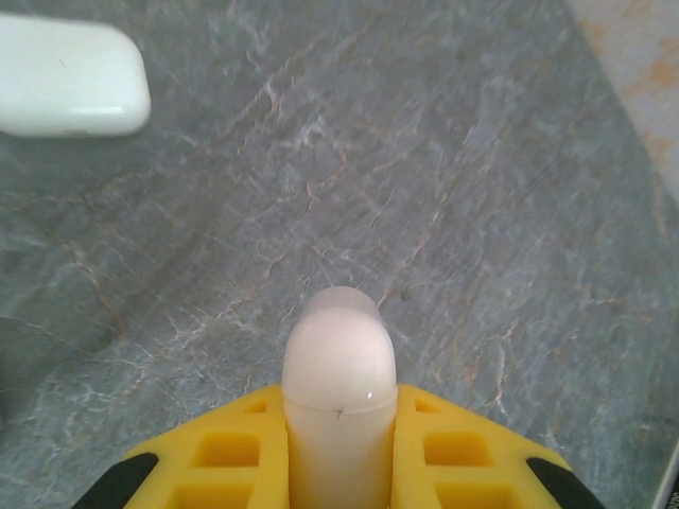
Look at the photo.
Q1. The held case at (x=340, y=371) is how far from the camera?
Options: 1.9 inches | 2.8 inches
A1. 2.8 inches

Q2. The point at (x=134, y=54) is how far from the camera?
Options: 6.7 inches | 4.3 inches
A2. 6.7 inches

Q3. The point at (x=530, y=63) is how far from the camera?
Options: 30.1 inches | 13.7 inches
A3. 13.7 inches

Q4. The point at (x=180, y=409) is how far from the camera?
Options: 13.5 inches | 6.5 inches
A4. 6.5 inches

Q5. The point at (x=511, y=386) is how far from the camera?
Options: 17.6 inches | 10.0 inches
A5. 10.0 inches

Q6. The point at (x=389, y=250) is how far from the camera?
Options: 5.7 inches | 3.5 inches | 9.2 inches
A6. 9.2 inches

